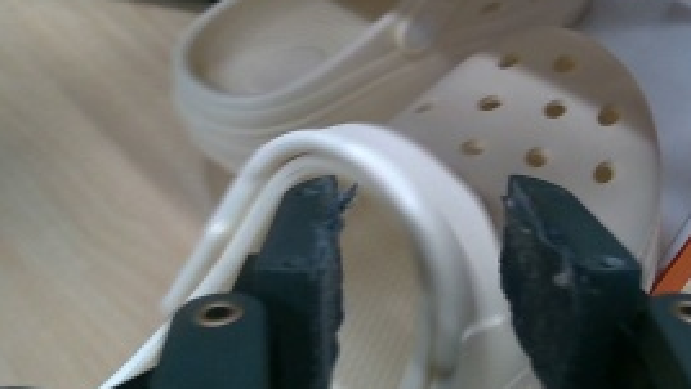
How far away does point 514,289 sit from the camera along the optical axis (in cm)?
9.6

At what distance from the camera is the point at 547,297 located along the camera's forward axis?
82 mm

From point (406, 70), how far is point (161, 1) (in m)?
0.204

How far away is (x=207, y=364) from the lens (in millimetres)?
63

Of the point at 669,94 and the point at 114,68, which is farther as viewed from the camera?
the point at 114,68

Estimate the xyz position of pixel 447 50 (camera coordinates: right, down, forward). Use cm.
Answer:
(4.7, -6.6, 25.3)

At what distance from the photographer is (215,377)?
0.061 meters

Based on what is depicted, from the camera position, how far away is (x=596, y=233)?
0.267 feet

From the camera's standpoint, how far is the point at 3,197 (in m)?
0.281

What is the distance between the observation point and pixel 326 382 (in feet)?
0.257

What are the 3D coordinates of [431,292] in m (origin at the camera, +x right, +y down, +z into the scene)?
(0.022, 0.025, 0.140)

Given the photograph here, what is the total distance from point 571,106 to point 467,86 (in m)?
0.044

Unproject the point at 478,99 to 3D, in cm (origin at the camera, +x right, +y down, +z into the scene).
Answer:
(5.7, -4.1, 23.6)

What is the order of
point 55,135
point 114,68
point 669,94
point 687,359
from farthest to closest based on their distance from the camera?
1. point 114,68
2. point 55,135
3. point 669,94
4. point 687,359

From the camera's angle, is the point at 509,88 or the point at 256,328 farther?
the point at 509,88

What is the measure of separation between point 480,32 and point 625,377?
0.708 ft

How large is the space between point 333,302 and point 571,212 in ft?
0.133

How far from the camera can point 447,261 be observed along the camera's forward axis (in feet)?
0.455

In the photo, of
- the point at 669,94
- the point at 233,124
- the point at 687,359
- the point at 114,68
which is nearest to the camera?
the point at 687,359

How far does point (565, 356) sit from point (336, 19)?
0.750 feet

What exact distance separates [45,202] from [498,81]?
0.723 ft

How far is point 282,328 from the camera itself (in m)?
0.075

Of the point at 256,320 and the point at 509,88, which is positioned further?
the point at 509,88
